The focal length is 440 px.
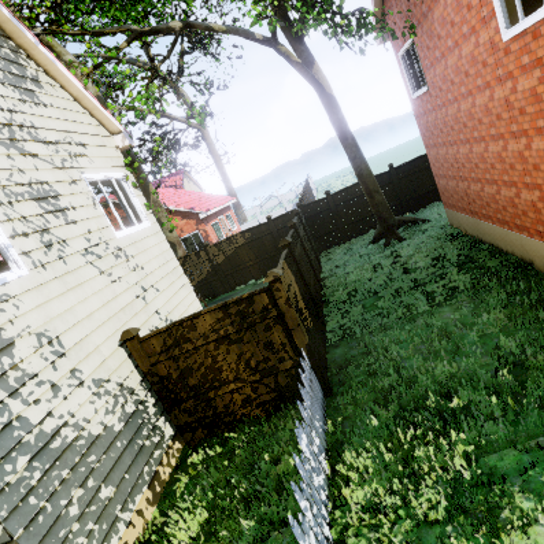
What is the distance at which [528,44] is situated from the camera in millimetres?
6408

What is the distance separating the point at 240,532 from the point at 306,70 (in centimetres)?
1382

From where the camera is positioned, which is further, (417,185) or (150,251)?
(417,185)

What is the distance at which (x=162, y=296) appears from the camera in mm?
10557

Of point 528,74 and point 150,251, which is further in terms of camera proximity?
point 150,251

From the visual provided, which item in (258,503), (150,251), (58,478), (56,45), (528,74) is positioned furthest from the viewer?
(56,45)

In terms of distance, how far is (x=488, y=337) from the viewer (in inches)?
289

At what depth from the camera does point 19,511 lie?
505cm

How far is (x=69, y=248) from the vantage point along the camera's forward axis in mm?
8006

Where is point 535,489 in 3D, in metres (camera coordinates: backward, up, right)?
(-4.16, -2.29, 2.77)

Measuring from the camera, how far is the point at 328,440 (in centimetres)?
666

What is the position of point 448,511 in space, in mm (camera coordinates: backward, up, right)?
(-4422, -2618, 1932)

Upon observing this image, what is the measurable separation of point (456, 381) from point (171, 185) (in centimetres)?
5696

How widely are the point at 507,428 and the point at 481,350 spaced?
2.11 metres

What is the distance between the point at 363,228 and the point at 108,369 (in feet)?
48.5

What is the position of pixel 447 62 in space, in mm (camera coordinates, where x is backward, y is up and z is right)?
(-9867, 4755, 4039)

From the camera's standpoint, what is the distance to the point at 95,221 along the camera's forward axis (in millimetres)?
9206

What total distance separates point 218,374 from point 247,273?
13147 mm

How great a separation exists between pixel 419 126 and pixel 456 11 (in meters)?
5.91

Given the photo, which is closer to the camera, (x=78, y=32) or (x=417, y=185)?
(x=78, y=32)

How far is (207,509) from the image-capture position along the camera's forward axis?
6326mm

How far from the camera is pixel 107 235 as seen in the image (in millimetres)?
9415

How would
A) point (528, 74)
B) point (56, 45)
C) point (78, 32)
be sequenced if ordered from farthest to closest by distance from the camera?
point (56, 45)
point (78, 32)
point (528, 74)
